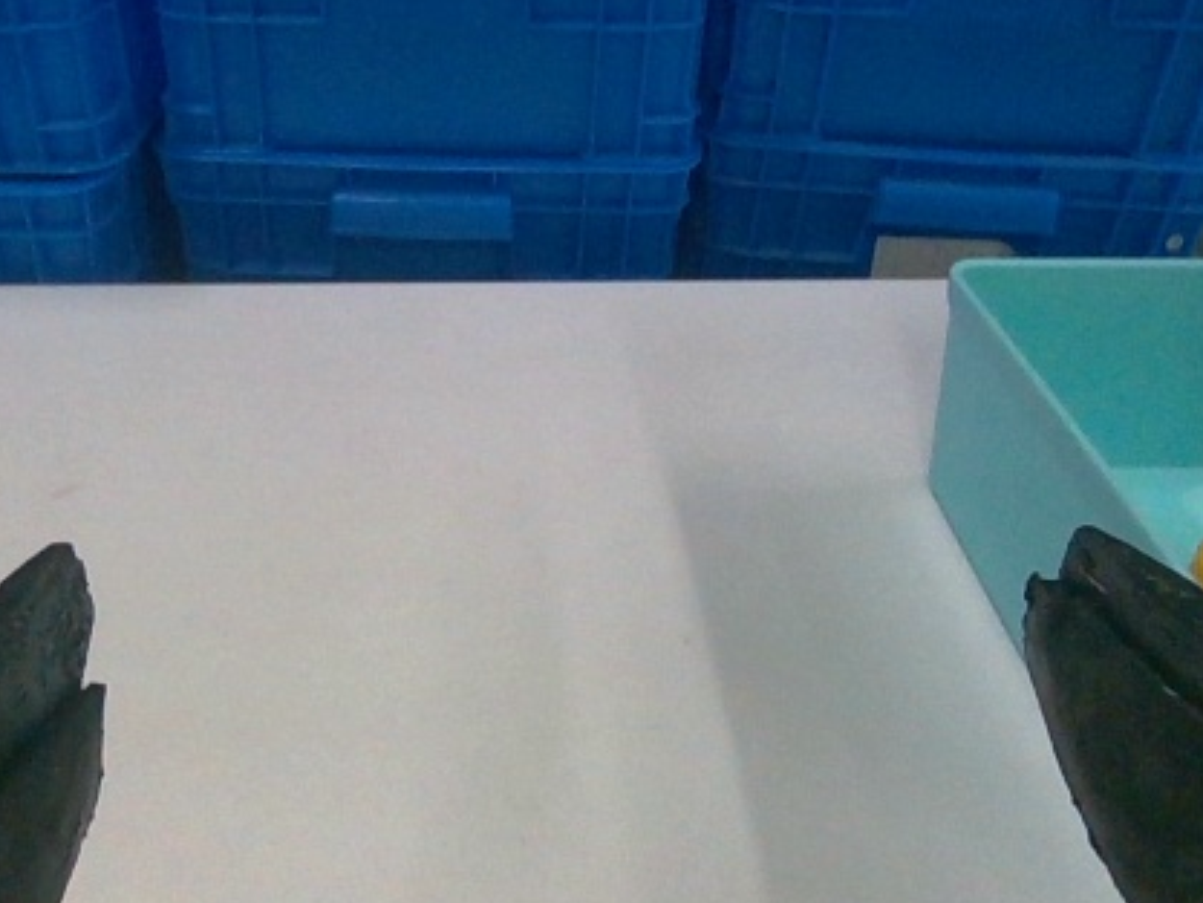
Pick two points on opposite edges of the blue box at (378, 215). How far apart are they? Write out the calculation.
Real size ≈ 28.8 cm
Endpoints: (178, 211), (677, 222)
Size in the image = √((677 - 178)² + (222 - 211)²) = 499 px
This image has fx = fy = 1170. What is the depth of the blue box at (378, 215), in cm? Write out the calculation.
Depth = focal length × real size / size in the image = 1170 × 28.8 / 499 = 67.5 cm
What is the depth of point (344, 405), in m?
0.537
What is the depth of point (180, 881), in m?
0.334
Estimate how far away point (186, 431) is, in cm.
51.9
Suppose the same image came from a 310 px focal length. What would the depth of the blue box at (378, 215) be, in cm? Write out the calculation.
Depth = focal length × real size / size in the image = 310 × 28.8 / 499 = 17.9 cm
